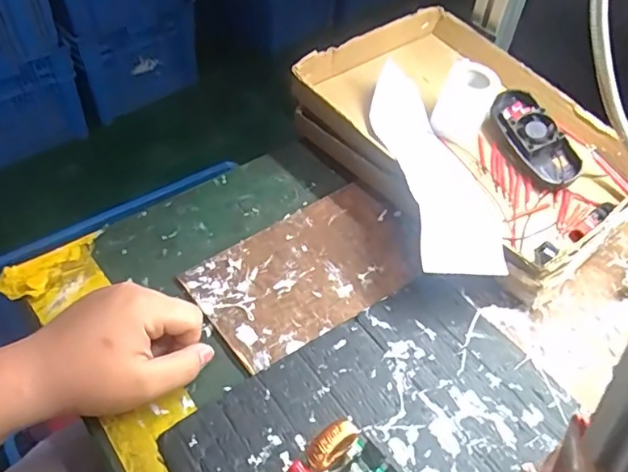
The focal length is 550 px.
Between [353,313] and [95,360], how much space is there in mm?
192

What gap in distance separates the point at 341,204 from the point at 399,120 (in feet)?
0.329

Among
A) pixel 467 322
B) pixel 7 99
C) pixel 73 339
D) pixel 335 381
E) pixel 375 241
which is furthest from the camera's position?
pixel 7 99

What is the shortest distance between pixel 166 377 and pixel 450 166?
12.94 inches

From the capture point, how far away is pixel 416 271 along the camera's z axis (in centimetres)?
46.7

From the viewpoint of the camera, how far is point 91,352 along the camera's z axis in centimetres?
34.6

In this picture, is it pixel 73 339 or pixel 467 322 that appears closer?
pixel 73 339

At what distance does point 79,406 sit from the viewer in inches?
13.68

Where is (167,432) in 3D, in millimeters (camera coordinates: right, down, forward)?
(-99, 132, 370)

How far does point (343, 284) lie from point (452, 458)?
6.16 inches

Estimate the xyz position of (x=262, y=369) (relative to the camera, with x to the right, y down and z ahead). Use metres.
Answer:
(-0.037, 0.097, 0.400)

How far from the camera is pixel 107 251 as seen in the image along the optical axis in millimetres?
474

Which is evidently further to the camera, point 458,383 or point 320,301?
point 320,301

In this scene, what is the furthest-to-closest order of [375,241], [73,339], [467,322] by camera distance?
1. [375,241]
2. [467,322]
3. [73,339]

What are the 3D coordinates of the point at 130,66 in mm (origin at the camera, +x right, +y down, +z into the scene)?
(-533, -491, 1599)

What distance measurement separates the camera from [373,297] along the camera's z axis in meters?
0.447

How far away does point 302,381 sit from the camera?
0.394 metres

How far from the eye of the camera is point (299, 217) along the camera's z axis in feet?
1.648

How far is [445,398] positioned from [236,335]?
160mm

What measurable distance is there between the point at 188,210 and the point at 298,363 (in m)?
0.187

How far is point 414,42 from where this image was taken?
0.635 metres

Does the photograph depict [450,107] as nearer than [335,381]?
No

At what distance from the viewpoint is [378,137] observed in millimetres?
517
